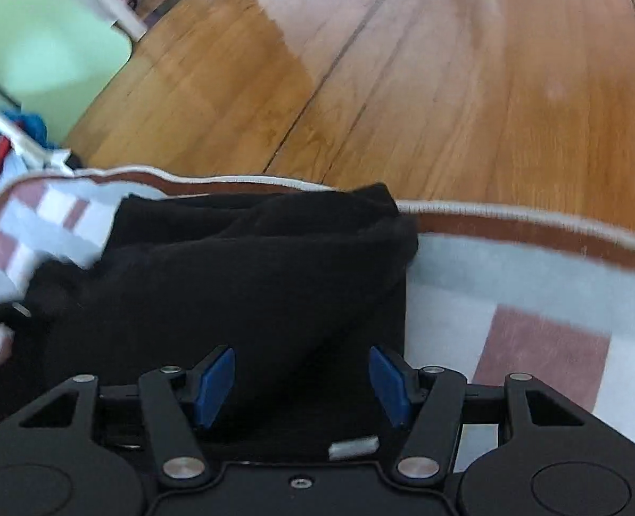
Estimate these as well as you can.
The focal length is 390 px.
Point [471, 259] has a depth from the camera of 0.230 m.
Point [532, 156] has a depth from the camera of 0.248 m.
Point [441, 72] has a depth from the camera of 0.333 m.
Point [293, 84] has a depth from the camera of 0.430 m.
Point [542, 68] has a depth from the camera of 0.282 m.
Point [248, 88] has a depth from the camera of 0.477 m.
